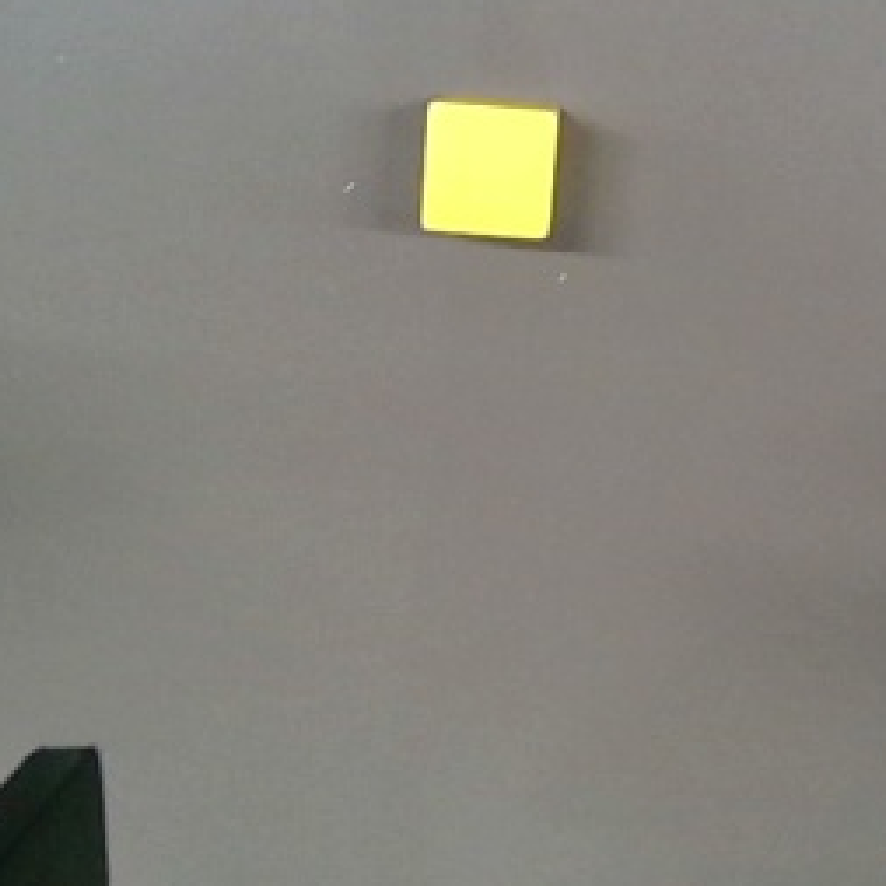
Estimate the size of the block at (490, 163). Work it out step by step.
True span ≈ 5.1 cm
Endpoints: (486, 235), (494, 102)
Span in pixels = √((494 - 486)² + (235 - 102)²) = 133 px
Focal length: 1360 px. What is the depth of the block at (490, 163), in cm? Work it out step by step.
Distance = focal length · true span / span in pixels = 1360 · 5.1 / 133 = 52.2 cm
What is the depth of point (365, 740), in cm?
61.5
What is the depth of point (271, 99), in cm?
56.1
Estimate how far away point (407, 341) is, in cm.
58.0
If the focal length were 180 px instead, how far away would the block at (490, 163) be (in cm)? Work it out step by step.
Distance = focal length · true span / span in pixels = 180 · 5.1 / 133 = 6.9 cm
